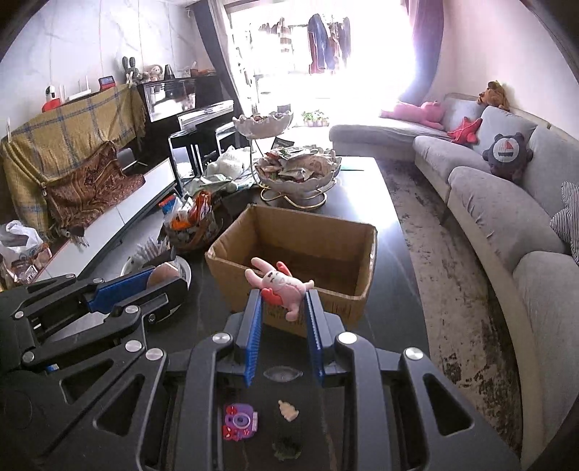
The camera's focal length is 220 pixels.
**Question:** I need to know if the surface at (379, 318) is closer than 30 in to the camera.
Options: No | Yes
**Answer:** Yes

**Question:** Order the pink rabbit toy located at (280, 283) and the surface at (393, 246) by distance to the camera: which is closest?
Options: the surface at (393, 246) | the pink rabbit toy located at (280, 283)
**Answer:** the pink rabbit toy located at (280, 283)

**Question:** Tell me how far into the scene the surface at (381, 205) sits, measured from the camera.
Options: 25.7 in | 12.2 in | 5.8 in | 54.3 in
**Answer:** 25.7 in

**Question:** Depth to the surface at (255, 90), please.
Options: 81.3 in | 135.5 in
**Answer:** 135.5 in

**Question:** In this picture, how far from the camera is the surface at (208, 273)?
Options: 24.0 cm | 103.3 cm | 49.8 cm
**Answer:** 49.8 cm

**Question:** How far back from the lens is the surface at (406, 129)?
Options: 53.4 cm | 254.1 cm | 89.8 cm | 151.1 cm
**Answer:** 151.1 cm

